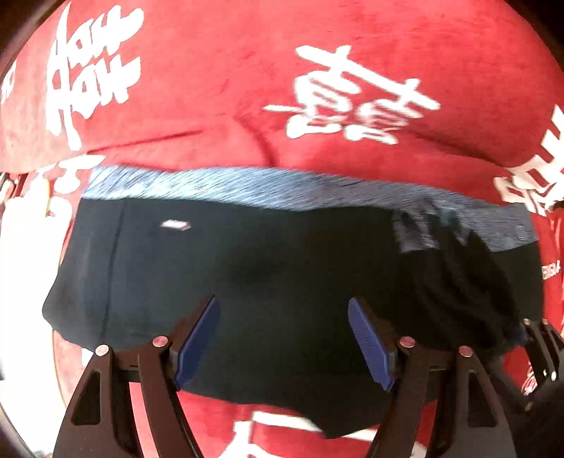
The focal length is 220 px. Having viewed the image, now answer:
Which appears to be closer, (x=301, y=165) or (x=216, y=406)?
(x=216, y=406)

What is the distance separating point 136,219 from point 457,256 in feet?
1.093

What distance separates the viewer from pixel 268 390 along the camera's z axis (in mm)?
146

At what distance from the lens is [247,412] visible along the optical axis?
0.488 feet

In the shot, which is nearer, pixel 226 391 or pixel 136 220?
pixel 226 391

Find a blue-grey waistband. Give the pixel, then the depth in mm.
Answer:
[247, 183], 189 mm

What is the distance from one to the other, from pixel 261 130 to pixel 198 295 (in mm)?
193

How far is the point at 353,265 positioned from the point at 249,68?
0.218 metres

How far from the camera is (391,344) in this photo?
0.234 feet

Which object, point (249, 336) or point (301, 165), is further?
point (301, 165)

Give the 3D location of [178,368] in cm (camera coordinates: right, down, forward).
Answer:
(-3.8, 4.7, 6.3)

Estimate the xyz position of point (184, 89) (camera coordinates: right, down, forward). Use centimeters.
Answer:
(-10.8, -16.4, 17.7)

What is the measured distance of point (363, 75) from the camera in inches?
6.34

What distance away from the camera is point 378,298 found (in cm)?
16.9

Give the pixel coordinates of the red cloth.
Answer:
(212, 88)

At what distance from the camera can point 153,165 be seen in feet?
0.727

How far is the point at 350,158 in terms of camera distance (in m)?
0.237

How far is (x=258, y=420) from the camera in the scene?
0.143 metres

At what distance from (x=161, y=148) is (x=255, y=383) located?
0.916 ft
